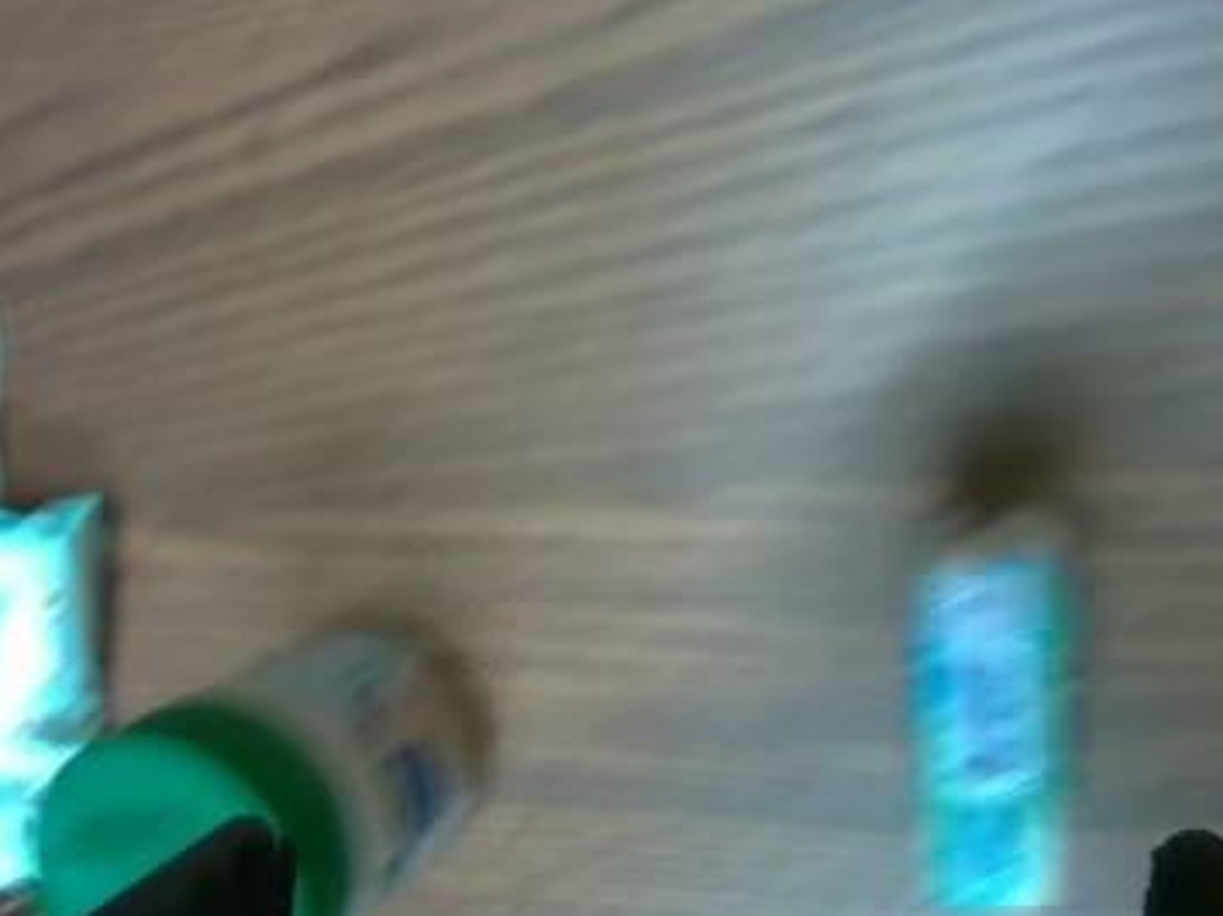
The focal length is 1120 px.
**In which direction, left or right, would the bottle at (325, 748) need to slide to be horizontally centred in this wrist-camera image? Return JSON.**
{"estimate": "right"}

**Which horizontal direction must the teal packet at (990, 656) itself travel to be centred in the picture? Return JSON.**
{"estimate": "left"}

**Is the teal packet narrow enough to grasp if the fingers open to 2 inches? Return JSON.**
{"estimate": true}

